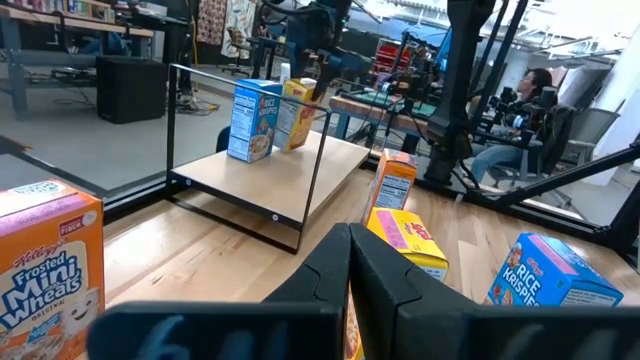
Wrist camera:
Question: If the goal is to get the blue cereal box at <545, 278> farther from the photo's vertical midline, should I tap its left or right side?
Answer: left

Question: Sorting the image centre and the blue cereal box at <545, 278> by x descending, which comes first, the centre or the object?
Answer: the object

